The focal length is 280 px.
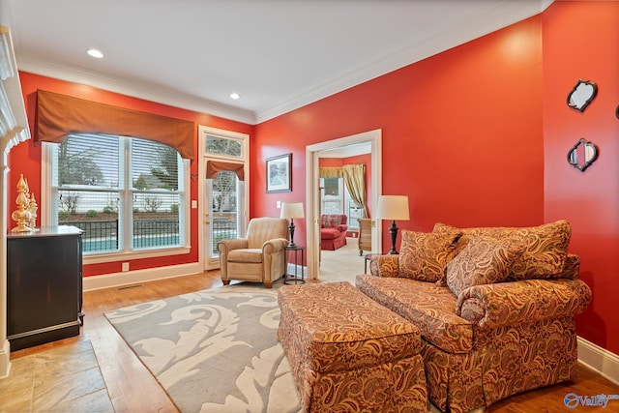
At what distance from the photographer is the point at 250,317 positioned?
268 centimetres

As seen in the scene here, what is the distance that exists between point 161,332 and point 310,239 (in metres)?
2.35

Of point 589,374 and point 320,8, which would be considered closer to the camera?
point 589,374

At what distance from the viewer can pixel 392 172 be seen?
3.25 metres

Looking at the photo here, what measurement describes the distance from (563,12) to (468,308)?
2.31 m

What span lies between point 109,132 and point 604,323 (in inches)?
209

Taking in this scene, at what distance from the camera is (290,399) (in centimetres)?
153

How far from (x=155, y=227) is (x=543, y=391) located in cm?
460

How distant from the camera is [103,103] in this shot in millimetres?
3695

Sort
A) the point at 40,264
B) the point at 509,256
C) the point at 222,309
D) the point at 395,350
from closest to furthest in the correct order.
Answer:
the point at 395,350, the point at 509,256, the point at 40,264, the point at 222,309

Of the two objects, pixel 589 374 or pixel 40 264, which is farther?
pixel 40 264

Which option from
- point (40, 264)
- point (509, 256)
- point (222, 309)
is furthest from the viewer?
point (222, 309)

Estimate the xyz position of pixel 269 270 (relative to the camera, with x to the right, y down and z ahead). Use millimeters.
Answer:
(-531, 845, 3654)

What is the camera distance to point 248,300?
10.5ft

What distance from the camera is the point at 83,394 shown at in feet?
5.24

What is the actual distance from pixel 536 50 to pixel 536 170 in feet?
3.23

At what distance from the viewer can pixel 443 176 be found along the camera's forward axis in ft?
9.20

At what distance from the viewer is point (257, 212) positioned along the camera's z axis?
525cm

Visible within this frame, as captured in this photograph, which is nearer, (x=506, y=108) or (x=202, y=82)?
(x=506, y=108)

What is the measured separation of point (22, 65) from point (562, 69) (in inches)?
209

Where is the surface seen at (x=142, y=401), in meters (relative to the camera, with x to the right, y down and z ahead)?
(-0.93, 1.09, 1.54)

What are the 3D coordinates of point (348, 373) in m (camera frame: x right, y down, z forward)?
(0.19, 0.81, 1.34)

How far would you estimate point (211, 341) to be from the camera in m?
2.19
